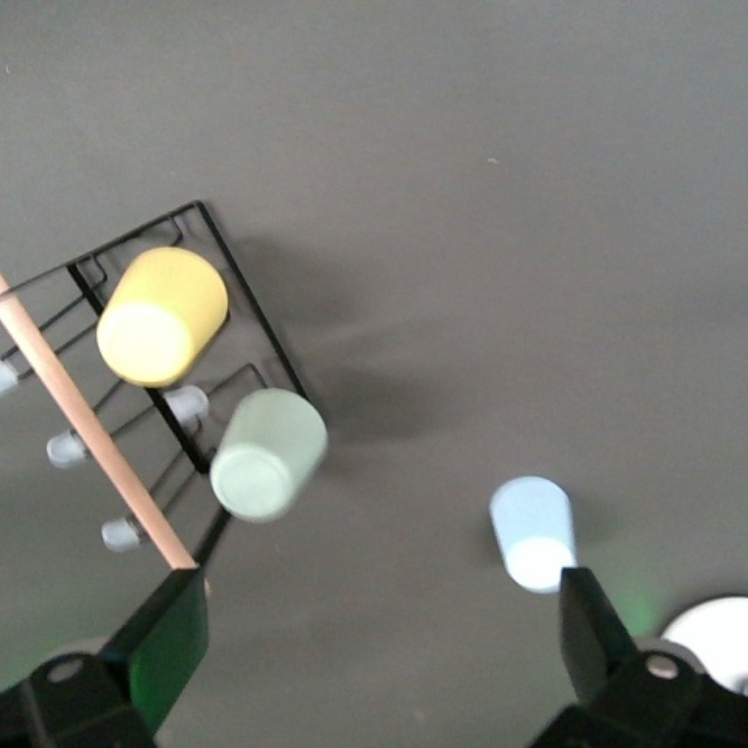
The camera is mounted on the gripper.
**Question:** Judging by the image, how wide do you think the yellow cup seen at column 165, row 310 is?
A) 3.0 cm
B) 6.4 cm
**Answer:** B

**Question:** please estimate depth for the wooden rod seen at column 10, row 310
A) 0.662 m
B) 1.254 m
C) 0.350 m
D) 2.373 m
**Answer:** C

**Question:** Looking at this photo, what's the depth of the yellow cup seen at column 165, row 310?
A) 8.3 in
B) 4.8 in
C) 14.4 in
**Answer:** C

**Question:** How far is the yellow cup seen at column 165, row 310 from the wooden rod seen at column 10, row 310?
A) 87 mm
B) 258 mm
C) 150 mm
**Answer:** A

